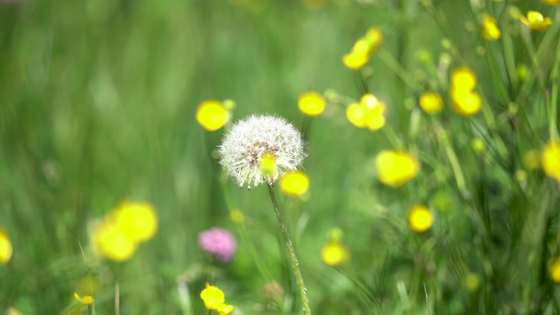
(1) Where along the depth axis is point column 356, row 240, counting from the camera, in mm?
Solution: Roughly 473 mm.
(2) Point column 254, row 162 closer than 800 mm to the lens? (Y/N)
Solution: Y.
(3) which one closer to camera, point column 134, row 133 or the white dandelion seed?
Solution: The white dandelion seed.
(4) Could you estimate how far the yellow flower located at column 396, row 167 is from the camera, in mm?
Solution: Roughly 379 mm.
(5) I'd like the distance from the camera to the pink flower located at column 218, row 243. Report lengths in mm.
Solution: Roughly 431 mm.
